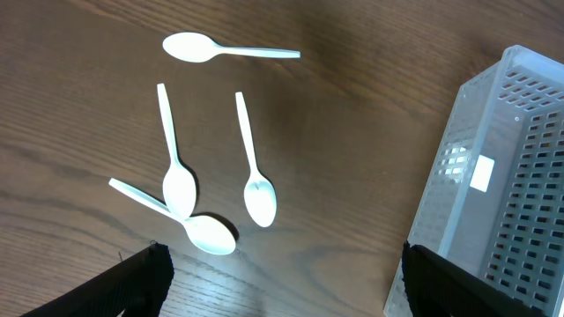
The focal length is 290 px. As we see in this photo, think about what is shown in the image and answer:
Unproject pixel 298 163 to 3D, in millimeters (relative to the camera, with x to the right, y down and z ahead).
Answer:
(17, 6, 360)

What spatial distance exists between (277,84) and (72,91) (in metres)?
0.249

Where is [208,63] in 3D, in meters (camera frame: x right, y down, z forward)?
(-0.097, -0.120, 0.362)

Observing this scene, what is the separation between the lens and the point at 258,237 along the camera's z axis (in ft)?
1.138

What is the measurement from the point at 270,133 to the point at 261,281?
18.0 centimetres

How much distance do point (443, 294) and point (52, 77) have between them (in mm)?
443

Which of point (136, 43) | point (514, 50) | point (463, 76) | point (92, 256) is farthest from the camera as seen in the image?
point (463, 76)

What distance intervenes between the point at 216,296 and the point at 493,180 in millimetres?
384

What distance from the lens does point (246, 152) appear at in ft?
1.166

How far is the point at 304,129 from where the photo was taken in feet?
1.198

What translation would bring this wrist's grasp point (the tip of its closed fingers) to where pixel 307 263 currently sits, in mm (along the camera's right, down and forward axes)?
(29, 95, 254)

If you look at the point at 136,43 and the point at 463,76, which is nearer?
the point at 136,43

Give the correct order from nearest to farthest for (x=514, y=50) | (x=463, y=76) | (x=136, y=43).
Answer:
(x=514, y=50) → (x=136, y=43) → (x=463, y=76)

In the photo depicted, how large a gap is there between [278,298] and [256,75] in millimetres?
277

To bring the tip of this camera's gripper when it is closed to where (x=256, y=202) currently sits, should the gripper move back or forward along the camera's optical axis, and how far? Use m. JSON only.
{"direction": "forward", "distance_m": 0.252}

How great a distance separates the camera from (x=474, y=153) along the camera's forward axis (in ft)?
0.947

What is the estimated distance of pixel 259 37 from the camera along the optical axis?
1.221 feet

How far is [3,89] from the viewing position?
1.108 ft

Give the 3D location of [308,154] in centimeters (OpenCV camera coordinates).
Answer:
(3.0, -0.5, 36.2)

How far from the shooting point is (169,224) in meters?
0.339

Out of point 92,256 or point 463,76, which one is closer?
point 92,256

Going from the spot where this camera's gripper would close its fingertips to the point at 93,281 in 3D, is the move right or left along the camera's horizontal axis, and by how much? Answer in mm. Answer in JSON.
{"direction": "left", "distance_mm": 46}

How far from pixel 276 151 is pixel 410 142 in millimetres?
177

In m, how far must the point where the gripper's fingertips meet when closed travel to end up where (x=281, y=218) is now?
0.259

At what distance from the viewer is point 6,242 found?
0.322m

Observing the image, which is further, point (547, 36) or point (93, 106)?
point (547, 36)

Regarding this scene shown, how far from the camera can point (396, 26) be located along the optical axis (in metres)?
0.391
